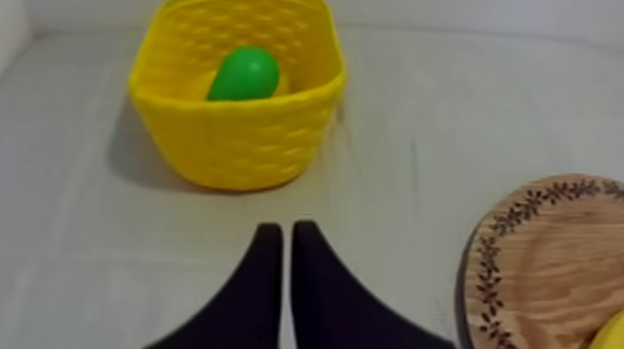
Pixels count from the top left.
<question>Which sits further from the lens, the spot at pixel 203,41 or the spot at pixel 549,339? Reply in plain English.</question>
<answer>Between the spot at pixel 549,339 and the spot at pixel 203,41, the object deeper in the scene is the spot at pixel 203,41.</answer>
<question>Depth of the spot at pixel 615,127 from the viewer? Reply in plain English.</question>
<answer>From where the picture was taken, the spot at pixel 615,127 is about 22 inches away.</answer>
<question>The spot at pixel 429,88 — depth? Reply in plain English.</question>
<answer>The picture puts the spot at pixel 429,88 at a depth of 24 inches.</answer>
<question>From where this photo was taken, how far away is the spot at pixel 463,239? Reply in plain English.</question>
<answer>Along the camera's viewing axis, the spot at pixel 463,239 is 17 inches out.</answer>
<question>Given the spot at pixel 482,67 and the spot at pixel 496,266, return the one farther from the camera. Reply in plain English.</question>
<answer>Of the spot at pixel 482,67 and the spot at pixel 496,266, the more remote from the camera is the spot at pixel 482,67.</answer>
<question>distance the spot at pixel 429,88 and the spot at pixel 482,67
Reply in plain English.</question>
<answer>The spot at pixel 429,88 and the spot at pixel 482,67 sit about 4 inches from each other.</answer>
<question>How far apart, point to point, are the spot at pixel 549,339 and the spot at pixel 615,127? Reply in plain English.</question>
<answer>In the real scene, the spot at pixel 549,339 and the spot at pixel 615,127 are separated by 13 inches, point to point.</answer>
